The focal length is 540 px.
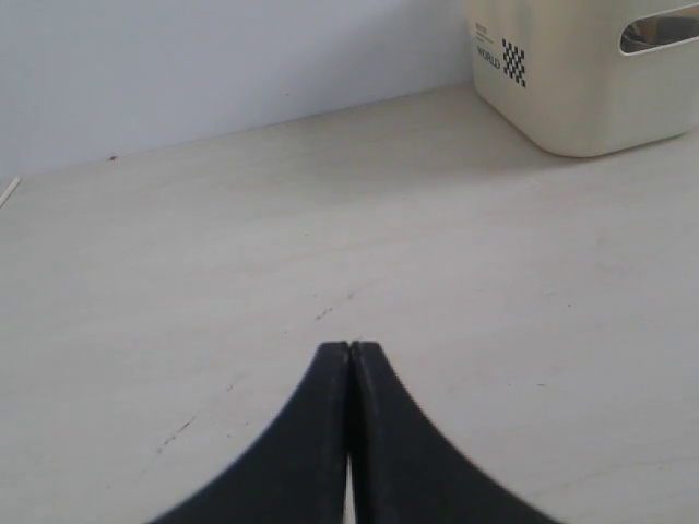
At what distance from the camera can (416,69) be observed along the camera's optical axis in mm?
646

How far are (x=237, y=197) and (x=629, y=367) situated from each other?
0.375 metres

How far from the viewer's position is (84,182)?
630 millimetres

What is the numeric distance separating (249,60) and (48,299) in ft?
1.090

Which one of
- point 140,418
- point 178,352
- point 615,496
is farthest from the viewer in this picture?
point 178,352

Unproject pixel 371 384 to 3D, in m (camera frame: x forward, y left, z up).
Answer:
(0.094, -0.004, -0.026)

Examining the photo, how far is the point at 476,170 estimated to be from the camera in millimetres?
497

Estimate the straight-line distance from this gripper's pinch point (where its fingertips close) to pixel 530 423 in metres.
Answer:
0.203

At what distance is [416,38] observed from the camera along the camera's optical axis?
24.57 inches

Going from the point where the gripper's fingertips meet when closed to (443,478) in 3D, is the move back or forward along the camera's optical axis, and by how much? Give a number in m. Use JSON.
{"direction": "back", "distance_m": 0.052}

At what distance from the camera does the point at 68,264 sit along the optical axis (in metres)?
0.494

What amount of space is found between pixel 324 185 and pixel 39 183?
0.368 metres

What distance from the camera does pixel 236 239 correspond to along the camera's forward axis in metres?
0.477

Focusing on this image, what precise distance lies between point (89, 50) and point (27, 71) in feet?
0.242

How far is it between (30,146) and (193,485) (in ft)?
1.722

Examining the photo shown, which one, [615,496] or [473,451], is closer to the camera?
[615,496]

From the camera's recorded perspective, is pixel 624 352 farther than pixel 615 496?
Yes

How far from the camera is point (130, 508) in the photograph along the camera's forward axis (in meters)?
0.290

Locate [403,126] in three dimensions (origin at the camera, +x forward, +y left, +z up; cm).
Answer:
(59.9, -6.2, 12.5)

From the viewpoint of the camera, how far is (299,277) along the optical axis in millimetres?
418

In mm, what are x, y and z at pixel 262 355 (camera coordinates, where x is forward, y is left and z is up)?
(360, 57, -79)

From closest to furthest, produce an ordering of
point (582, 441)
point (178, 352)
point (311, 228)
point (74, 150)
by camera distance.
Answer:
point (582, 441)
point (178, 352)
point (311, 228)
point (74, 150)

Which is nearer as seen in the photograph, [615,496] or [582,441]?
[615,496]

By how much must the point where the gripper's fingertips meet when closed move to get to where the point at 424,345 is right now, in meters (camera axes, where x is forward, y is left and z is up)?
(0.222, -0.047, -0.036)

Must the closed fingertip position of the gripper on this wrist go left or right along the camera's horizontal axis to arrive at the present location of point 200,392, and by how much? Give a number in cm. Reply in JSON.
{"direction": "left", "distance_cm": 9.5}

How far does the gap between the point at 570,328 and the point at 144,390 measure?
10.80 inches

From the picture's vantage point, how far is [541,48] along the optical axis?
17.37 inches
